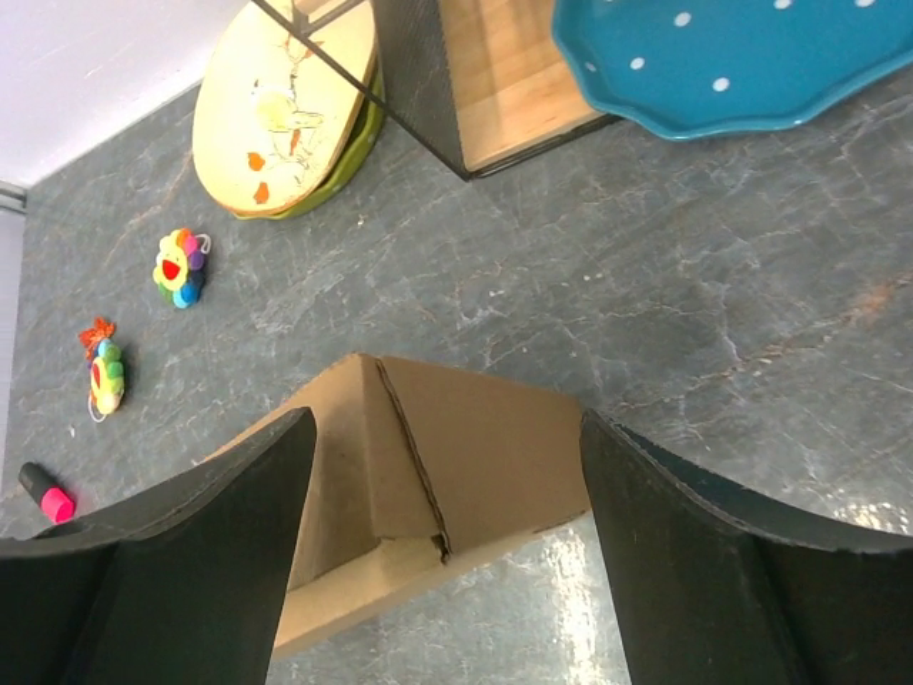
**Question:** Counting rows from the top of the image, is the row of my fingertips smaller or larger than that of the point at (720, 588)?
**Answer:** The row number is smaller for the fingertips.

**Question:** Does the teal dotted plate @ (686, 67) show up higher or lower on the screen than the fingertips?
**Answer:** The teal dotted plate @ (686, 67) is higher in the photo.

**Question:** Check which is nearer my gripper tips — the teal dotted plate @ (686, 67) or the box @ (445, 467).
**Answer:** Of the teal dotted plate and the box @ (445, 467), the fingers are closer to the box.

